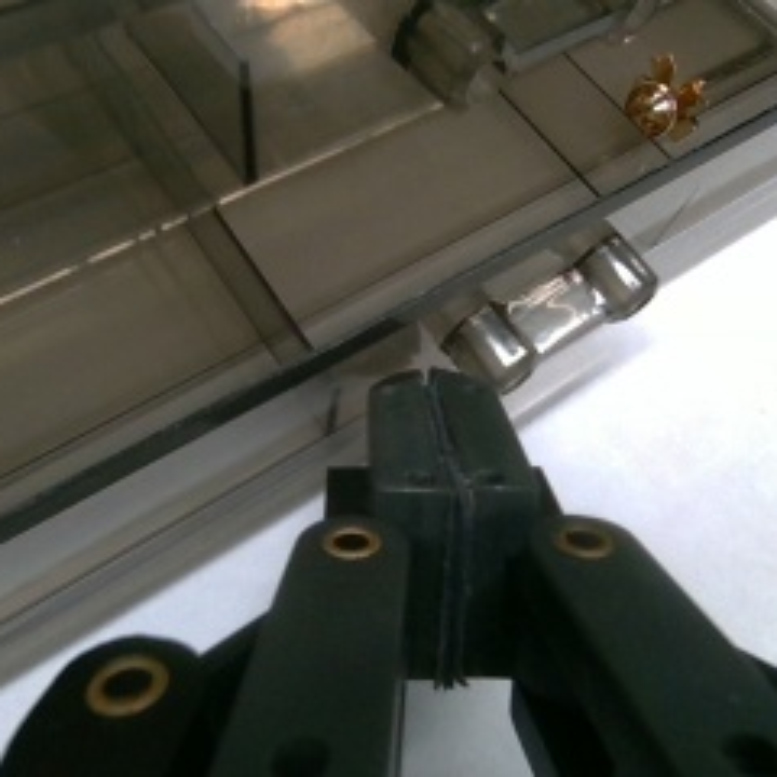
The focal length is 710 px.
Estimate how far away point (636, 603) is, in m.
0.060
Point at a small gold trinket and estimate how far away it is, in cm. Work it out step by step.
Position in the image: (665, 105)
Edge pixels: (638, 79), (694, 123)
Size in pixels = √((694 − 638)² + (123 − 79)²) = 71 px
Actual size ≈ 1.5 cm
Depth = focal length × actual size / size in pixels = 710 × 1.5 / 71 = 15.0 cm
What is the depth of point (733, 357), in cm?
12.9
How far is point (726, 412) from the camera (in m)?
0.124
